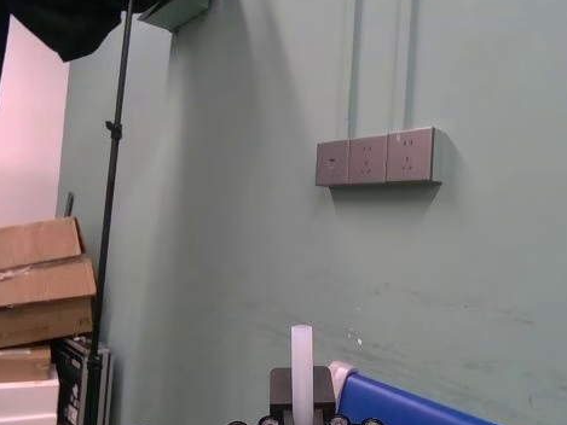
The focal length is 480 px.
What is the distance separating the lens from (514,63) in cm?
70.6

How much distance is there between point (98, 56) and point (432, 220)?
6.283ft

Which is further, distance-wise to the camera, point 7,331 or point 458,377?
point 7,331

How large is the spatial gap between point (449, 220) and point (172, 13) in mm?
1123

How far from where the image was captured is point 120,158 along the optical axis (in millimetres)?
1836

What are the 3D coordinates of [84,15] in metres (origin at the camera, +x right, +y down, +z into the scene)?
(-0.498, -0.493, 1.167)

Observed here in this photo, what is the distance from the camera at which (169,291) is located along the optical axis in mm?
1454

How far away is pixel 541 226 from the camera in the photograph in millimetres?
661

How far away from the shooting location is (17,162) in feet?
7.88

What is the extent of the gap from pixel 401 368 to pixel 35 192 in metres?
2.26

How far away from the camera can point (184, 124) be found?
57.67 inches

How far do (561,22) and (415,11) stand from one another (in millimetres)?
255

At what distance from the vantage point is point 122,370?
5.509ft

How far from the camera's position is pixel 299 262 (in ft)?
3.36

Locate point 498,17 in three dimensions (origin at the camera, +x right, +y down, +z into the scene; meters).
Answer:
(0.327, -0.298, 0.729)

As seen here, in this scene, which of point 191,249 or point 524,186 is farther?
point 191,249

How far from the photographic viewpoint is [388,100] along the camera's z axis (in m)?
0.88

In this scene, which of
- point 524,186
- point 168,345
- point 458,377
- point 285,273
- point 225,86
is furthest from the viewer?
point 168,345

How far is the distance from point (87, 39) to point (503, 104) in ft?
3.28

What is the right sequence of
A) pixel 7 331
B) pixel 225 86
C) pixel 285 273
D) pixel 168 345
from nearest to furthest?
1. pixel 285 273
2. pixel 225 86
3. pixel 168 345
4. pixel 7 331

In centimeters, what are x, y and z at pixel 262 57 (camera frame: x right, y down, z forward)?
(-5.2, -38.5, 117.9)

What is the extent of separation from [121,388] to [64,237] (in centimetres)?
60.0
